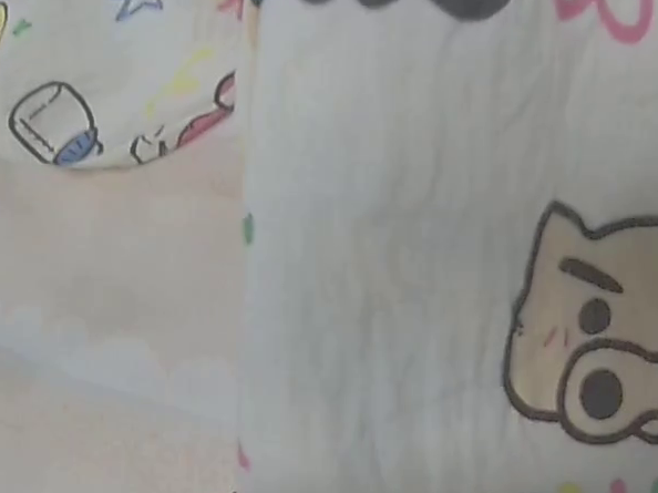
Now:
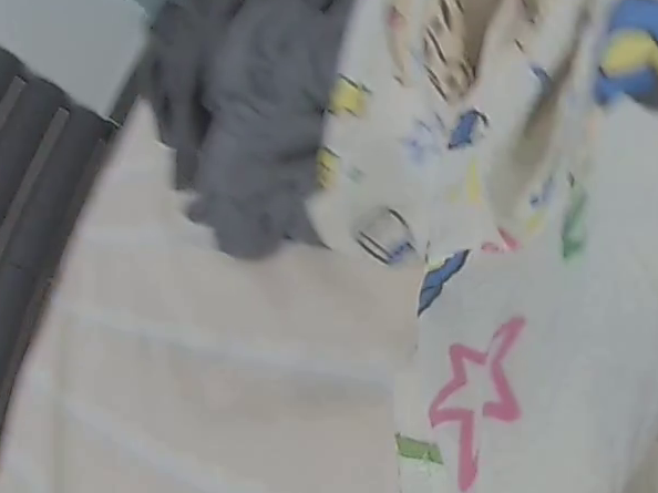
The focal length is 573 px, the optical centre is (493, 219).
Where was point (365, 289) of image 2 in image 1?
[37, 209]
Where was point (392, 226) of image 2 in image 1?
[68, 111]
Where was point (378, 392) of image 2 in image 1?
[23, 373]
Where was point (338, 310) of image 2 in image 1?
[3, 242]
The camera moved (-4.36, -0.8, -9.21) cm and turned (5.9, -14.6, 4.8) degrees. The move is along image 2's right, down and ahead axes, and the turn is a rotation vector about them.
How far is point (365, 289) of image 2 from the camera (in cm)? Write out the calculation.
Match in image 1: (37, 209)
Lens distortion: too large to triangulate
Depth ≈ 29.0 cm
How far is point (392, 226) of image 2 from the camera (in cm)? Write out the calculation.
Match in image 1: (68, 111)
Lens distortion: too large to triangulate
Depth ≈ 27.4 cm
